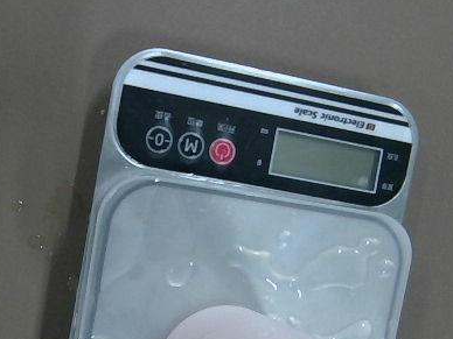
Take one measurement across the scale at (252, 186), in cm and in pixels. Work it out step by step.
Physical span ≈ 14.5 cm
Edges: (84, 259), (399, 312)
Span in pixels = √((399 - 84)² + (312 - 259)²) = 319 px
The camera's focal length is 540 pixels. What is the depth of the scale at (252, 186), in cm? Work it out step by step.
Depth = focal length · physical span / span in pixels = 540 · 14.5 / 319 = 24.5 cm
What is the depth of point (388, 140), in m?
0.257
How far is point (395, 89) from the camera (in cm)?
27.8
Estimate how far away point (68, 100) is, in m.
0.250
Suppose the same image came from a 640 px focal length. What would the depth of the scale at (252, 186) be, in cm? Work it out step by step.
Depth = focal length · physical span / span in pixels = 640 · 14.5 / 319 = 29.1 cm
